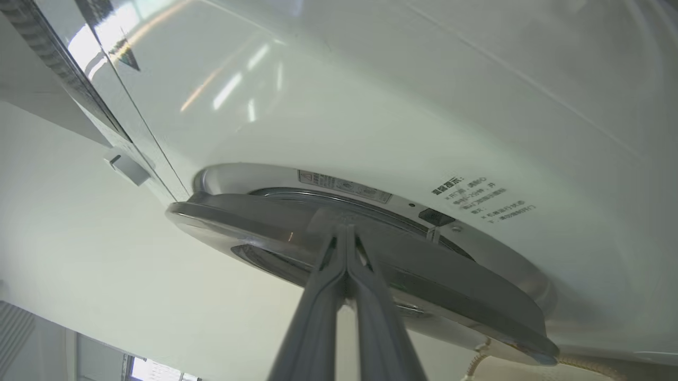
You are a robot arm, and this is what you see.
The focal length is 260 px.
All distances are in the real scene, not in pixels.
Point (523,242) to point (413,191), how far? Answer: My estimate is 8.0 cm.
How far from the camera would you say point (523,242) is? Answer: I'd estimate 16.4 cm.
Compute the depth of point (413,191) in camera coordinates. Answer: Roughly 15.7 cm from the viewpoint.
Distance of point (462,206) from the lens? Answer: Approximately 15.6 cm.
